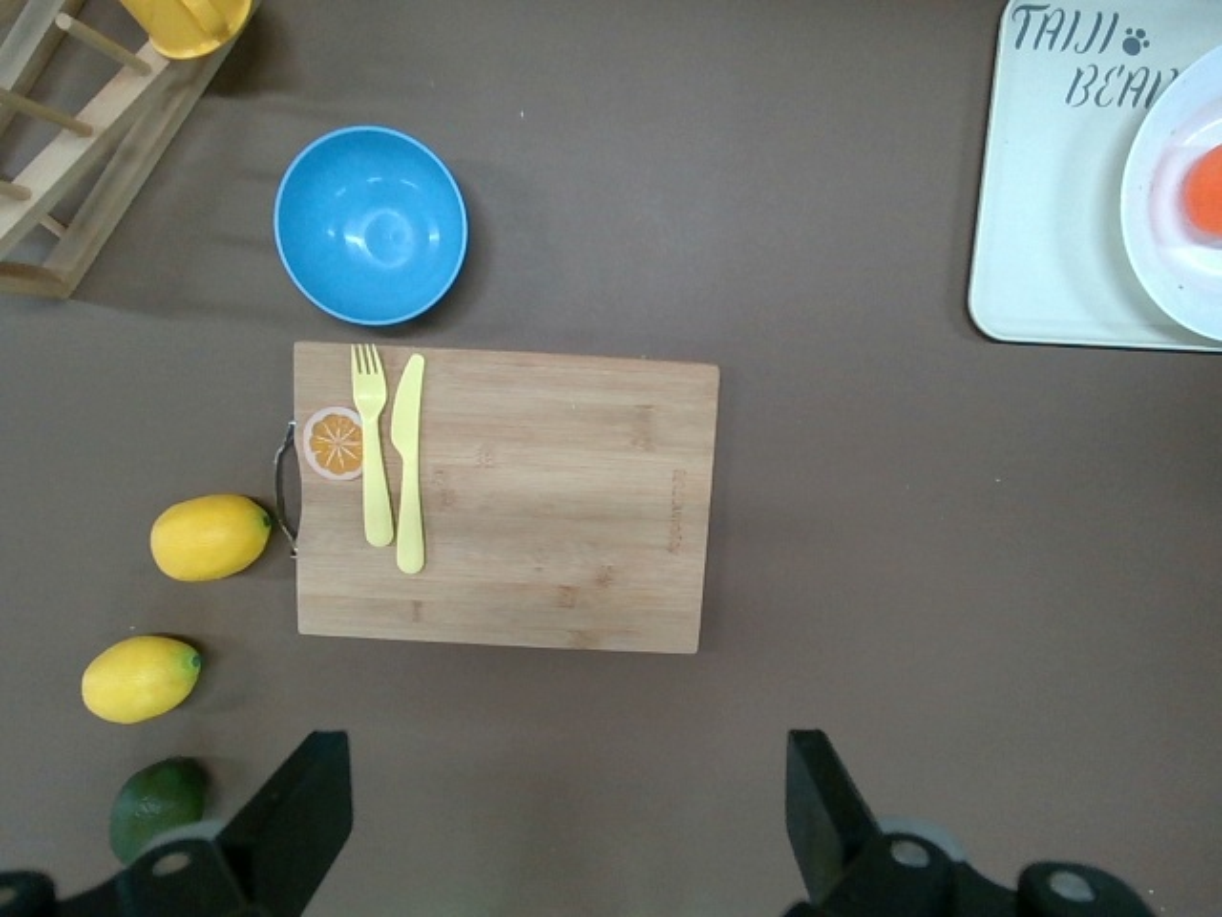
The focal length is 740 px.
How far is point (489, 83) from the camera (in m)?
0.553
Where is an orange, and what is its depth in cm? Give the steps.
Position in the image: (333, 430)
Edges: (332, 407), (332, 478)
Size in the image = 478 − 407 = 71 px
Physical size ≈ 5.5 cm
Distance from the camera = focal length × physical size ÷ size in the image = 740 × 5.5 ÷ 71 = 57.3 cm
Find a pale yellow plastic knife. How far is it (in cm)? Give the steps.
Position in the image: (405, 421)
Edges: (406, 572), (408, 360)
Size in the image = √((408 − 406)² + (572 − 360)²) = 212 px
Physical size ≈ 16.8 cm
Distance from the camera = focal length × physical size ÷ size in the image = 740 × 16.8 ÷ 212 = 58.6 cm
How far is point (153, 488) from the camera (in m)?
0.594
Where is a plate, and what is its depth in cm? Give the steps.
Position in the image: (1173, 256)
Edges: (1171, 85), (1171, 316)
Size in the image = 316 − 85 = 231 px
Physical size ≈ 17.4 cm
Distance from the camera = focal length × physical size ÷ size in the image = 740 × 17.4 ÷ 231 = 55.7 cm
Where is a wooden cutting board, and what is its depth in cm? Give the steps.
Position in the image: (566, 467)
Edges: (303, 487), (709, 509)
Size in the image = √((709 − 303)² + (509 − 487)²) = 407 px
Physical size ≈ 32.3 cm
Distance from the camera = focal length × physical size ÷ size in the image = 740 × 32.3 ÷ 407 = 58.7 cm
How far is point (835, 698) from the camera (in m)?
0.633
